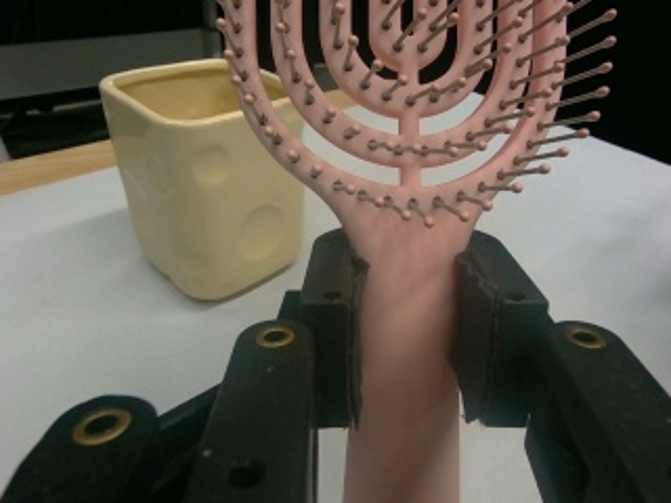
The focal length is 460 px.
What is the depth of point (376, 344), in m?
0.090
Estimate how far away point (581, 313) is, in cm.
28.3
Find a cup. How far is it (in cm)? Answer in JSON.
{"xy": [200, 179], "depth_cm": 20.7}
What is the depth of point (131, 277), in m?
0.272
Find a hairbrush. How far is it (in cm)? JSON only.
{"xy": [407, 200], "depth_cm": 8.5}
